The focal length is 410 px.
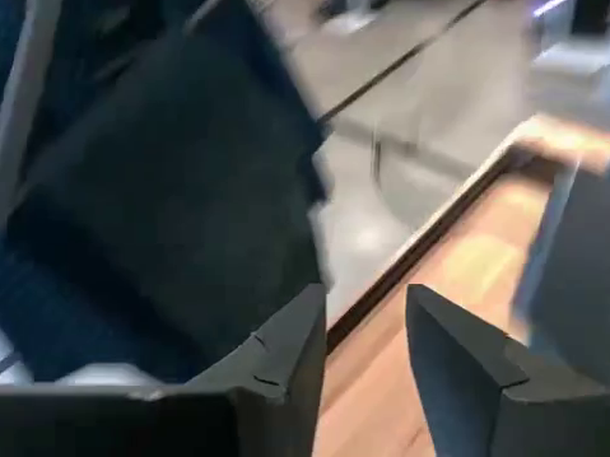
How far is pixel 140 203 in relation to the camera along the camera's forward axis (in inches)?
17.74

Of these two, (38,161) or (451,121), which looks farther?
(451,121)

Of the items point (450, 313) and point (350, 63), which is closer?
point (450, 313)

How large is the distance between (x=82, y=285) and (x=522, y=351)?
0.462 m

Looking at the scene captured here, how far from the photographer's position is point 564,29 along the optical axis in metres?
2.511

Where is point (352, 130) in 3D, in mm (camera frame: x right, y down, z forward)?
(286, -588, 2470)

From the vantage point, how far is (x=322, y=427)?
550 mm

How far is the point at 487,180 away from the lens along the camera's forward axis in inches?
30.52

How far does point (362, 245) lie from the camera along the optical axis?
1861 millimetres

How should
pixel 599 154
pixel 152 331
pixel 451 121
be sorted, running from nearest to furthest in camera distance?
pixel 152 331, pixel 599 154, pixel 451 121

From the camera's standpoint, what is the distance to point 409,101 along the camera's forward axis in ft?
8.360

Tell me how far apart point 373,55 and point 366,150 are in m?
1.140

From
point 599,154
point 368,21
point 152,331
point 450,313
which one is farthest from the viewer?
point 368,21

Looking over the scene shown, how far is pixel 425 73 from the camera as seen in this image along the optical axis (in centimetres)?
272.1

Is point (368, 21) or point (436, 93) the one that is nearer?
point (436, 93)

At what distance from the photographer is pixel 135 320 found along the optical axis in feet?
1.651

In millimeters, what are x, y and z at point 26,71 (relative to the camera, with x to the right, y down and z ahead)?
(-232, -131, 351)

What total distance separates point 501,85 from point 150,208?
8.364 feet

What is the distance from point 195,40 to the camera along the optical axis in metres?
0.451

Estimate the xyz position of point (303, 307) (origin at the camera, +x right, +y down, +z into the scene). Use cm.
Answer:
(0.0, 1.7, 8.9)

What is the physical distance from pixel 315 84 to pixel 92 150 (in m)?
2.728

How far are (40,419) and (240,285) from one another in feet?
1.851

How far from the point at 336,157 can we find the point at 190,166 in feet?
6.247
